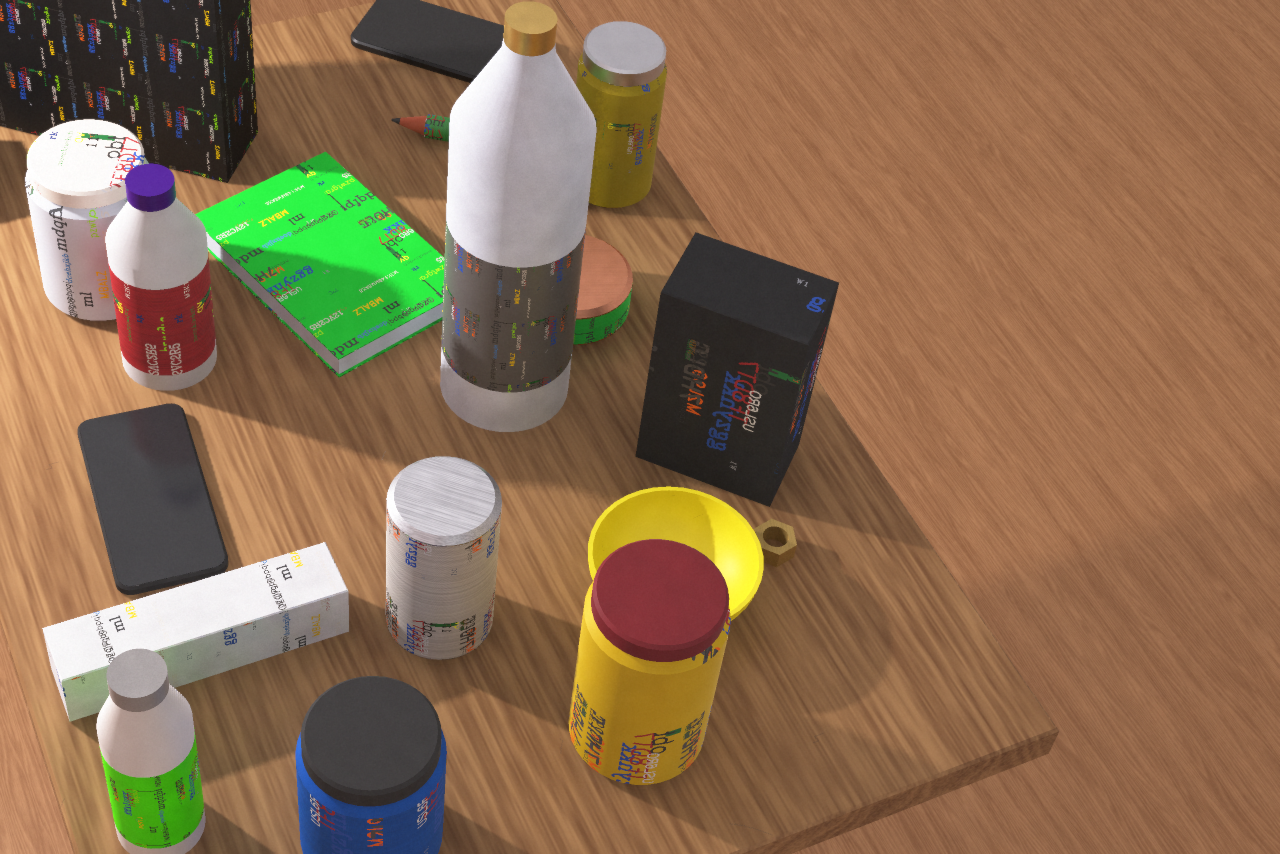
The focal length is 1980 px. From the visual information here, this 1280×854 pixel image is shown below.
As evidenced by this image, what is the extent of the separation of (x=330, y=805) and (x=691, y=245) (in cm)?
42.1

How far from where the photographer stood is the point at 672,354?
4.081ft

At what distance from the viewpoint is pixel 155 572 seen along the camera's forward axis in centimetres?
121.7

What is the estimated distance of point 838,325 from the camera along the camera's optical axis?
2688 mm

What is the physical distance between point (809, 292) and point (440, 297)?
291 millimetres

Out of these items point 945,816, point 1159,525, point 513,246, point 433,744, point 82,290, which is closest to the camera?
point 433,744

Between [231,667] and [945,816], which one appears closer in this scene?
[231,667]

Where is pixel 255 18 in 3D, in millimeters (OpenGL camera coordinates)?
(-582, 618, -2993)

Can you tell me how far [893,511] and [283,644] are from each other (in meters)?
0.41

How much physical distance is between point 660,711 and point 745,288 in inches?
10.91

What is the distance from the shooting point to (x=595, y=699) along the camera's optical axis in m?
1.11

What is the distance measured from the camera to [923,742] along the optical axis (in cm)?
120.1

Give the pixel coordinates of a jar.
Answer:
(371, 770)

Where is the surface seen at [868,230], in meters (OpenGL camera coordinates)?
(0.326, 0.280, -2.819)

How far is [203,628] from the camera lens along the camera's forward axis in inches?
45.33

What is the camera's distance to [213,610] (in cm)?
116.0

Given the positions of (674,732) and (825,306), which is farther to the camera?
(825,306)

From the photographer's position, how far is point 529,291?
123.2 centimetres
